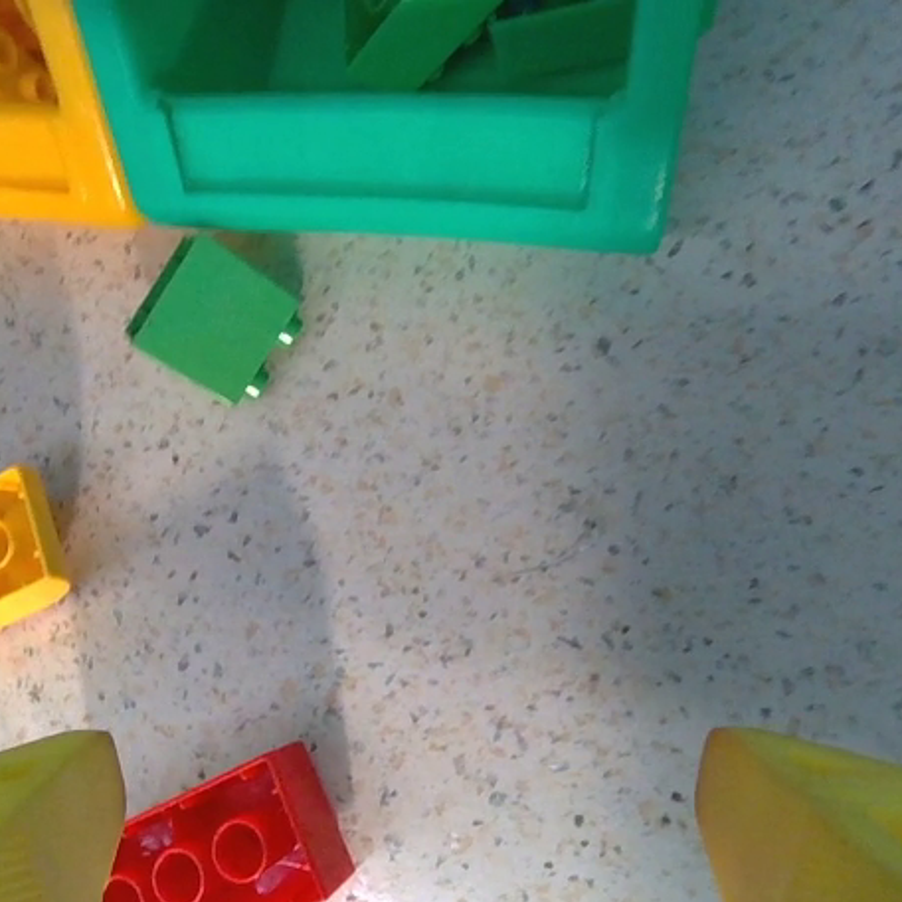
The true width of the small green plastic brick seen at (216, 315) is 3.1 centimetres.
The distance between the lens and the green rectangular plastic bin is 16.5 centimetres.
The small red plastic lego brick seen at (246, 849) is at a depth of 16.6 centimetres.
